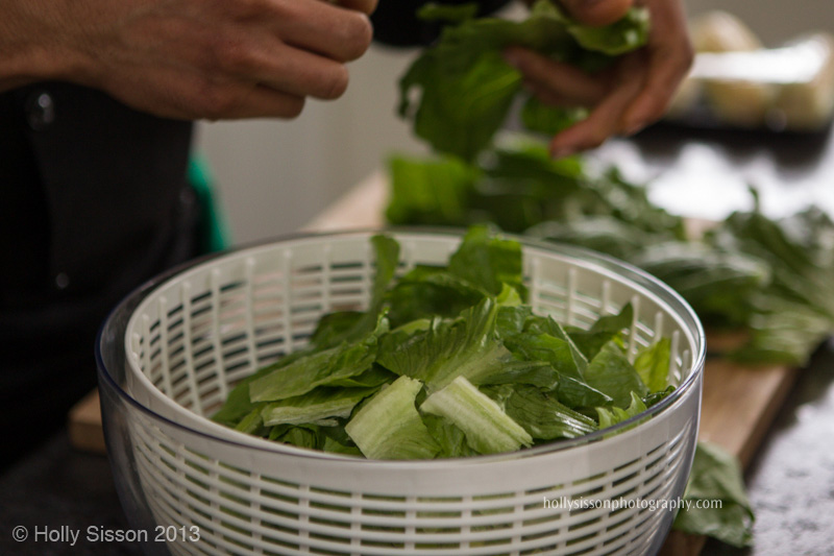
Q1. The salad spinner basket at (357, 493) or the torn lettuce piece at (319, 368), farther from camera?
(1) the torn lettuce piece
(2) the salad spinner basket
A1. 1

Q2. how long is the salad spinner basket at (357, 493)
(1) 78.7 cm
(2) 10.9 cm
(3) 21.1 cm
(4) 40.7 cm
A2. 3

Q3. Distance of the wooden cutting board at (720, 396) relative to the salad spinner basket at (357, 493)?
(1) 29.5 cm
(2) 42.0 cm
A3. 1

